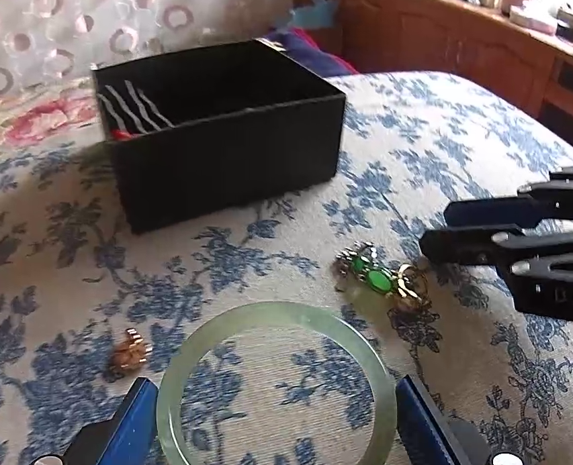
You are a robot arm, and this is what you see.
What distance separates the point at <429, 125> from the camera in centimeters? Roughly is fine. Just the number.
32

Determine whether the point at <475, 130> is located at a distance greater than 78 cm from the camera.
no

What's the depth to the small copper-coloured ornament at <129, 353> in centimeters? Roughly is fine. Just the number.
15

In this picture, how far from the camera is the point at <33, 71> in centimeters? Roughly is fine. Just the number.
161

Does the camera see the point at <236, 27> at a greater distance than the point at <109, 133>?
yes

